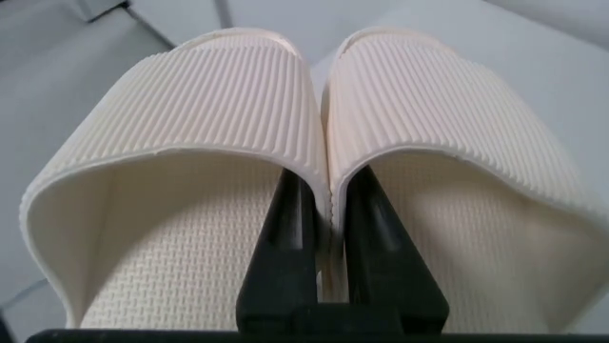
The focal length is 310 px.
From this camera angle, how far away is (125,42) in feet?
5.525

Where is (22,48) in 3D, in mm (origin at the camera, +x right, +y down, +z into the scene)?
(-1562, -681, 1743)

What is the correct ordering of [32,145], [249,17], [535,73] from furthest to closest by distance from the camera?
[32,145] > [249,17] > [535,73]

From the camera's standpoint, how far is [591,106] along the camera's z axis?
30.1 centimetres

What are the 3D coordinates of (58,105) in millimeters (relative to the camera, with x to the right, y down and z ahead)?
(-1210, -321, 1546)

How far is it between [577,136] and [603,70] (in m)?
0.103

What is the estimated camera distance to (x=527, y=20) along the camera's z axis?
0.367 metres

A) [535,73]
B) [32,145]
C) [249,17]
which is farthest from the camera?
[32,145]

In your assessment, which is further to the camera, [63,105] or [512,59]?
[63,105]

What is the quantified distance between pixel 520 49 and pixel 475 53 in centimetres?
5.1

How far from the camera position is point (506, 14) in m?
0.374

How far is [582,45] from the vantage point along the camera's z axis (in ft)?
1.122

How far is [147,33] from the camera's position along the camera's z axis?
1.691 meters

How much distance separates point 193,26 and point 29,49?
4.121 feet

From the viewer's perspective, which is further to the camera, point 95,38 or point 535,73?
point 95,38

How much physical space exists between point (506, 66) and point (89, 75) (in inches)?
73.61

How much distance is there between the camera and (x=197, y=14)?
1.078m

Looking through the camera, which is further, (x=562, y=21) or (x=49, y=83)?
(x=49, y=83)

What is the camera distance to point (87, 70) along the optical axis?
1.627 m

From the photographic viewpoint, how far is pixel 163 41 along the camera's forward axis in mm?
1619

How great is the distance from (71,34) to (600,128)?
2.284m

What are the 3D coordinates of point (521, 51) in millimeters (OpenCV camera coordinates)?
(245, -131, 342)
